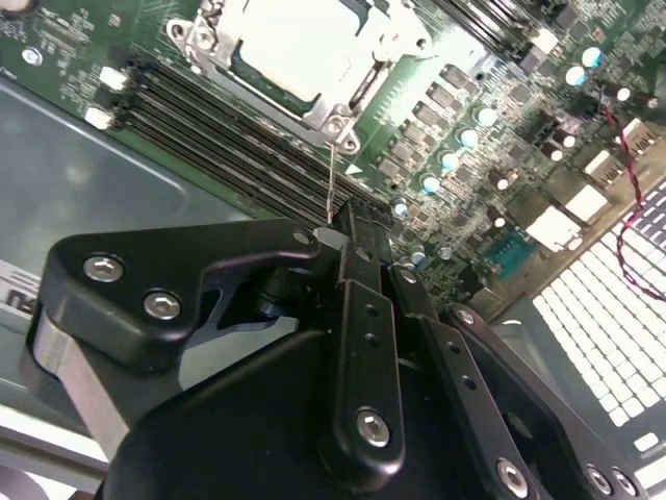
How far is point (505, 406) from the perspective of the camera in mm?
97

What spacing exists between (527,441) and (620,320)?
4.16 inches

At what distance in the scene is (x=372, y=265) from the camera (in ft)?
0.388

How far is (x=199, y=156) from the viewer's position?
8.27 inches

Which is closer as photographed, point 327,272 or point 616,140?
point 327,272

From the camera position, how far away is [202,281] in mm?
80

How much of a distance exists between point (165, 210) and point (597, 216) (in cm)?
21.4

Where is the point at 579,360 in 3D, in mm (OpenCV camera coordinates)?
(104, 47, 172)

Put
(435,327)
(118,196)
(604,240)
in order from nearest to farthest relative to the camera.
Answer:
(435,327)
(604,240)
(118,196)

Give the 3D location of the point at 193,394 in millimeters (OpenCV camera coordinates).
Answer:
(-21, 22, 63)

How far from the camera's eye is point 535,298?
21.2cm

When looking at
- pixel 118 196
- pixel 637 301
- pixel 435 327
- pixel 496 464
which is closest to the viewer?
pixel 496 464

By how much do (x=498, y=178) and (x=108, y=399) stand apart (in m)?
0.196

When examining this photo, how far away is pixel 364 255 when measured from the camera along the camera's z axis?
12.2 cm

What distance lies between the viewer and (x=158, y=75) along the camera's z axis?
0.189 m

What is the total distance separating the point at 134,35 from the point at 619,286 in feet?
0.782

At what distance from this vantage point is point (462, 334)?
0.359ft

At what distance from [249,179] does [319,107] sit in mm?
53

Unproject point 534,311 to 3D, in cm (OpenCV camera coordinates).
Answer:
(10.2, 3.2, 20.6)

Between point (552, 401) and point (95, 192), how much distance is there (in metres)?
0.218

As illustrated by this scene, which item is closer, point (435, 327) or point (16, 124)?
point (435, 327)

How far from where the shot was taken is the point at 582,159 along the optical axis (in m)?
0.202

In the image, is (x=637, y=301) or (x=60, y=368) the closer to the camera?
(x=60, y=368)
